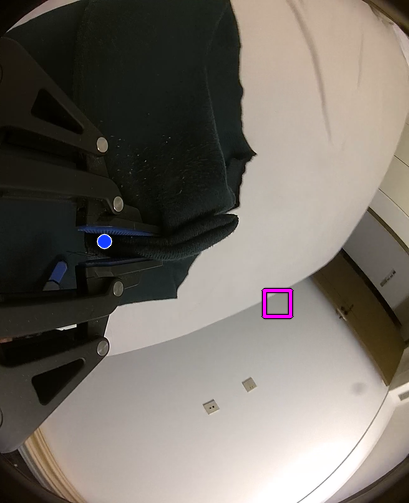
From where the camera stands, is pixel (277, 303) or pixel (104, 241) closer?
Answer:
Pixel (104, 241).
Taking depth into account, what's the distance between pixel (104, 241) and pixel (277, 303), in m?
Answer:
2.21 m.
